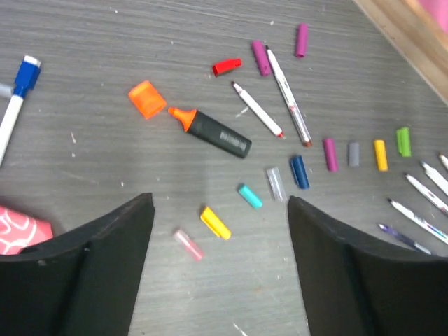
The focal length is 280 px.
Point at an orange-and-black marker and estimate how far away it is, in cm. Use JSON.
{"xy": [198, 124], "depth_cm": 29.4}
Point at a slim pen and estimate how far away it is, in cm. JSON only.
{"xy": [288, 97], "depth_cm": 33.6}
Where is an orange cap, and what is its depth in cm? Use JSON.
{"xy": [145, 97], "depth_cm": 28.3}
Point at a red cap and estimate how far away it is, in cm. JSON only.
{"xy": [227, 66], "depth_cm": 31.2}
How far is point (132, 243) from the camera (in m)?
0.113
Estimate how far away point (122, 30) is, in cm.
29.5
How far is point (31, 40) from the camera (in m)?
0.270
